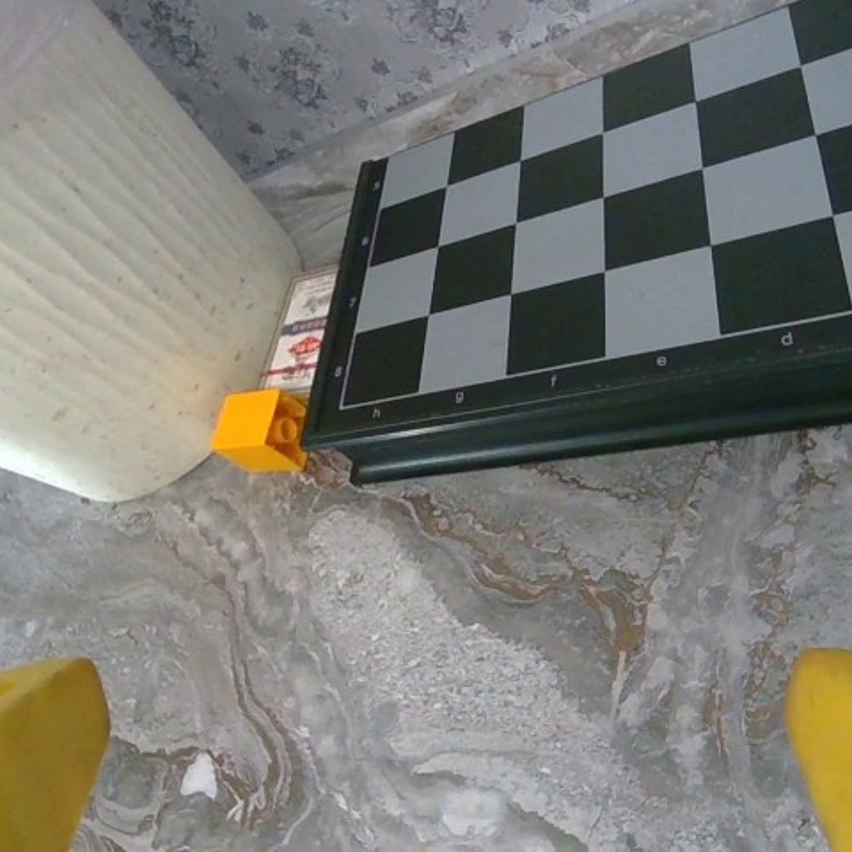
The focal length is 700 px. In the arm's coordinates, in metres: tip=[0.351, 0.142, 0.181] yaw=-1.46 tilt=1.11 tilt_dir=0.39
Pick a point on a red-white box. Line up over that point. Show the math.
Red-white box: at (302, 327)
Spot straight below the gripper: (706, 799)
Offset right in the image ≈ -0.158 m
Offset up in the image ≈ 0.240 m
Image right, in the arm's axes = (cos(yaw), sin(yaw)) = (cos(-1.46), sin(-1.46)) = (0.111, -0.994)
Image up, in the arm's axes = (-sin(yaw), cos(yaw)) = (0.994, 0.111)
Move = offset right · image right + offset up · image up = -0.158 · (0.111, -0.994) + 0.240 · (0.994, 0.111) = (0.221, 0.184) m
Goal = tip + move = (0.351, 0.142) + (0.221, 0.184) = (0.572, 0.326) m
Distance to move = √(0.221² + 0.184²) = 0.288 m
Lined up to begin with (within 0.02 m)? 0.288 ≥ 0.02, so no
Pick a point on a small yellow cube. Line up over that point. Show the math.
Small yellow cube: at (260, 432)
Spot straight below the gripper: (706, 799)
Offset right in the image ≈ -0.168 m
Offset up in the image ≈ 0.168 m
Image right, in the arm's axes = (cos(yaw), sin(yaw)) = (cos(-1.46), sin(-1.46)) = (0.111, -0.994)
Image up, in the arm's axes = (-sin(yaw), cos(yaw)) = (0.994, 0.111)
Move = offset right · image right + offset up · image up = -0.168 · (0.111, -0.994) + 0.168 · (0.994, 0.111) = (0.148, 0.186) m
Goal = tip + move = (0.351, 0.142) + (0.148, 0.186) = (0.499, 0.328) m
Distance to move = √(0.148² + 0.186²) = 0.238 m
Lined up to begin with (within 0.02 m)? 0.238 ≥ 0.02, so no
